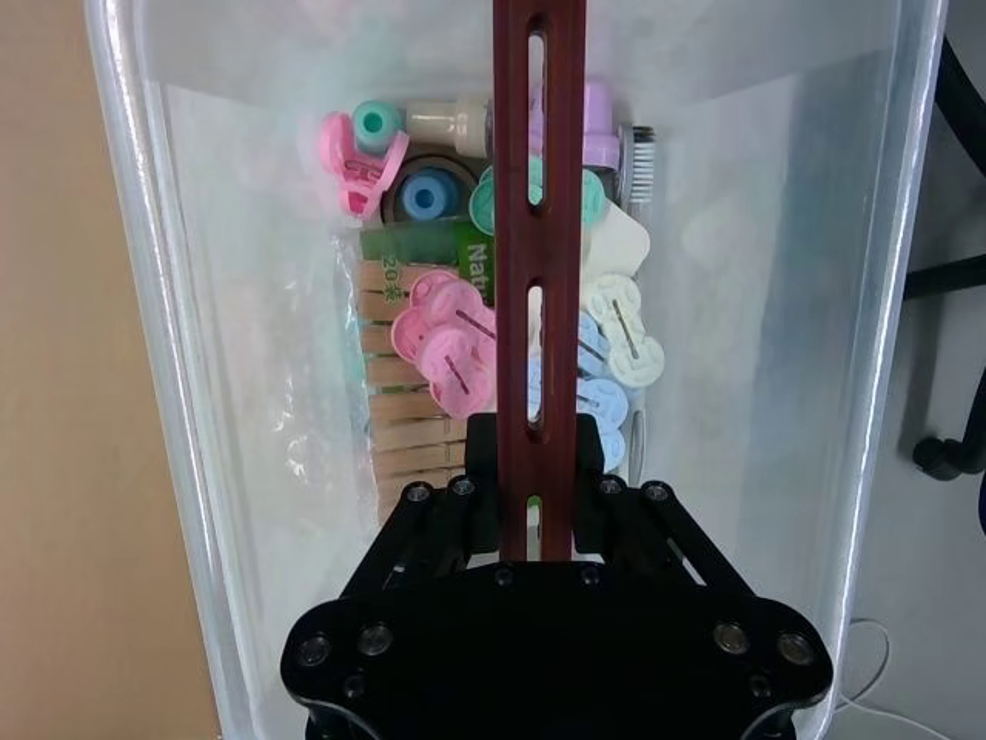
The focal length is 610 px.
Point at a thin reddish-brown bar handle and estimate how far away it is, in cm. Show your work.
Pixel: (539, 238)
Edge pixels: (496, 280), (578, 280)
Size in pixels = 578 - 496 = 82 px
Actual size: about 2.0 cm
Distance from the camera = focal length * actual size / size in pixels = 610 * 2.0 / 82 = 14.9 cm
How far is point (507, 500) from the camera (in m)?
0.158
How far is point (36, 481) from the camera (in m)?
0.374
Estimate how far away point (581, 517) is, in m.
0.155
